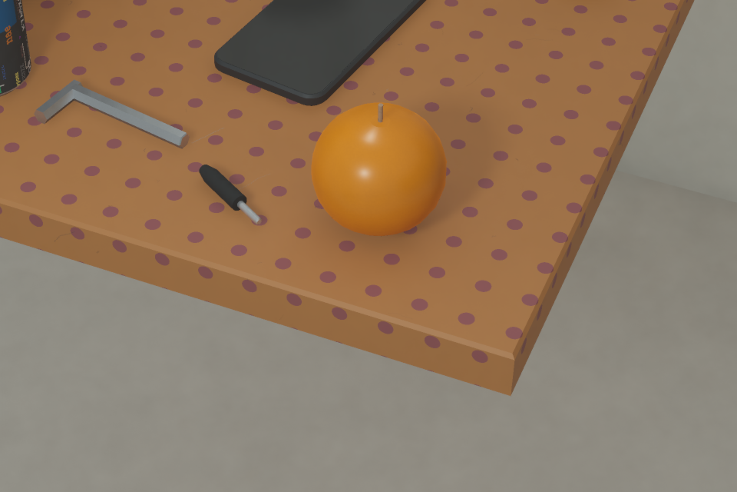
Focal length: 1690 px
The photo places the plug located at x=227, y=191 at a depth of 887mm.
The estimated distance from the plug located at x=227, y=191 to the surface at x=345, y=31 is 155mm.
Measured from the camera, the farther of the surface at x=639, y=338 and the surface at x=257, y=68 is the surface at x=639, y=338.
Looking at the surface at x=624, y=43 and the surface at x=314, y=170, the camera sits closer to the surface at x=314, y=170.
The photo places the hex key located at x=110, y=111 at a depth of 938mm.
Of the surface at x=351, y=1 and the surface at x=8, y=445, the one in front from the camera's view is the surface at x=351, y=1.
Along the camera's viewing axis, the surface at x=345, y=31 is 992mm out.
